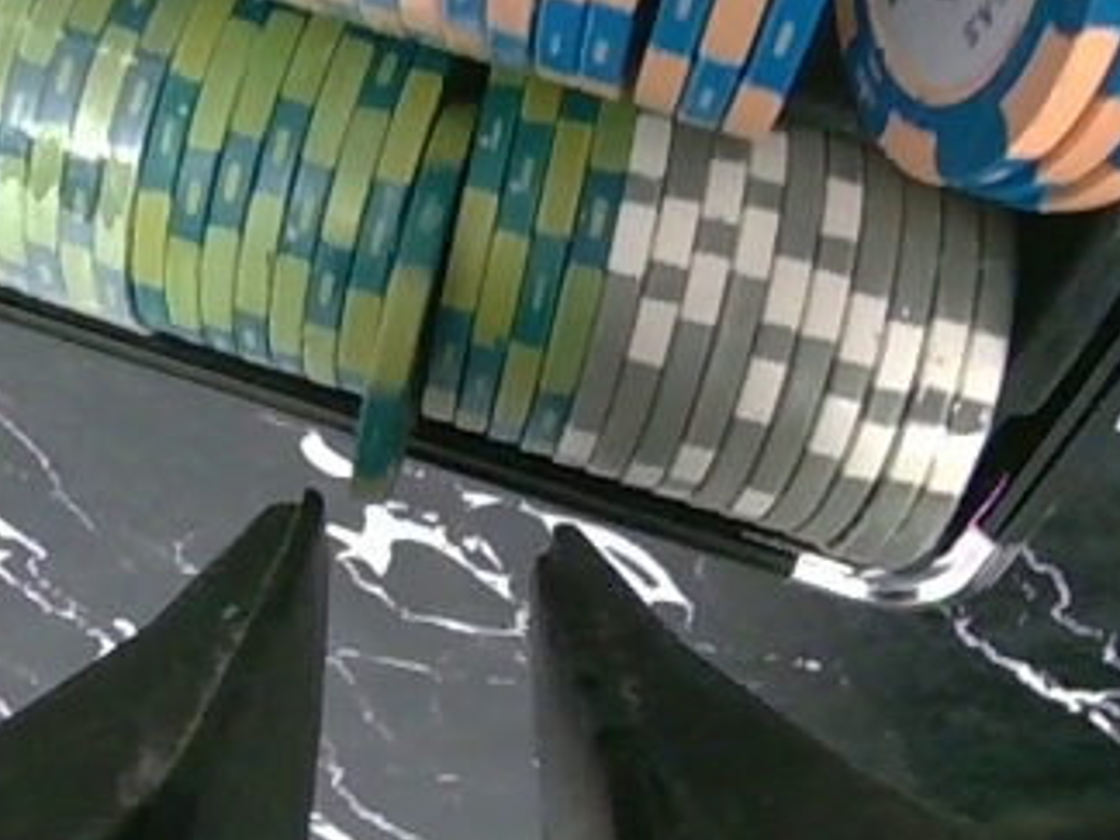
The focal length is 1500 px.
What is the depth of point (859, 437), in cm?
12.6
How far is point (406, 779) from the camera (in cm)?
29.6
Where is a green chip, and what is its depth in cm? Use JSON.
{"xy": [392, 357], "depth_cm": 12.9}
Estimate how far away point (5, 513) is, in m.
0.270
